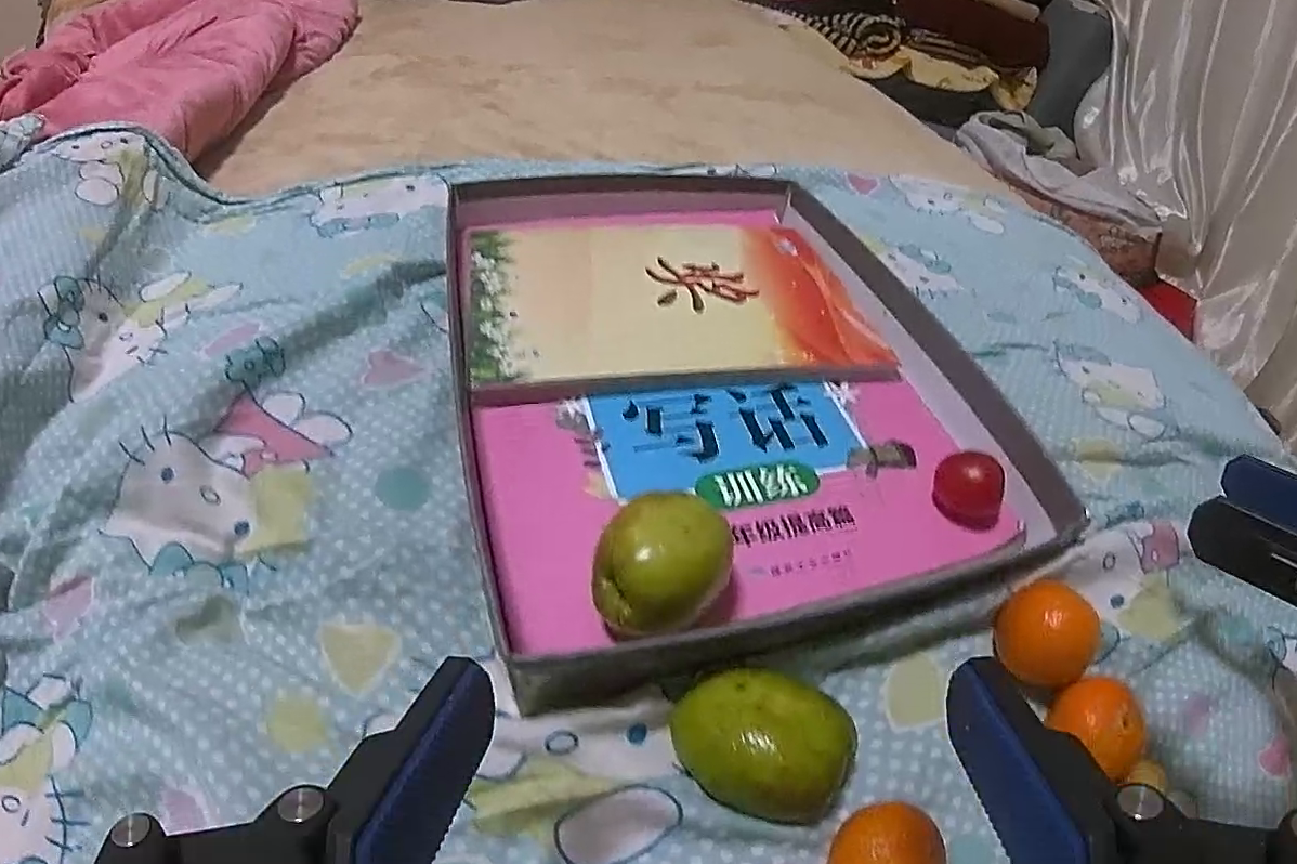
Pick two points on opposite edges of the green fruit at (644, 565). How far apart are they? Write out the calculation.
Real span: about 4.1 cm
Edge pixels: (592, 565), (732, 565)
Span in pixels = 732 - 592 = 140 px
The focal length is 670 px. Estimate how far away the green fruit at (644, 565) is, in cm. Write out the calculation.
Depth = focal length * real span / span in pixels = 670 * 4.1 / 140 = 19.6 cm
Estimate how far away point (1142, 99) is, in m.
1.278
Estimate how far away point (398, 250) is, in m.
0.323
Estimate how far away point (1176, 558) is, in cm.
25.6
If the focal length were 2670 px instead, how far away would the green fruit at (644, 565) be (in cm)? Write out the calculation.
Depth = focal length * real span / span in pixels = 2670 * 4.1 / 140 = 78.2 cm
